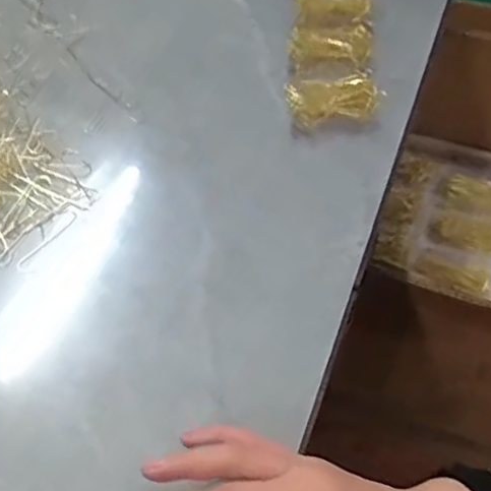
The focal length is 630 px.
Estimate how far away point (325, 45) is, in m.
0.542
